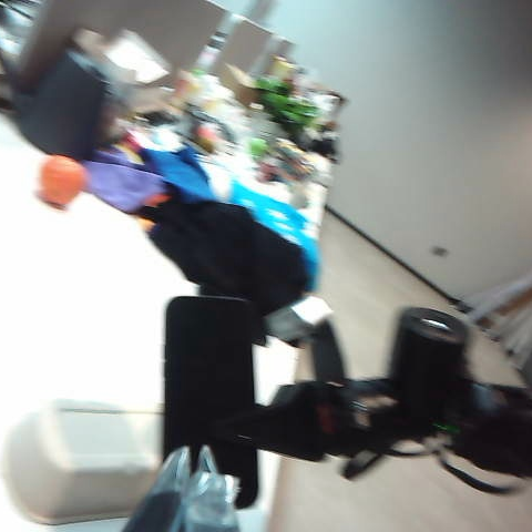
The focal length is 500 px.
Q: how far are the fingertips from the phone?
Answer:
I estimate 0.319 meters.
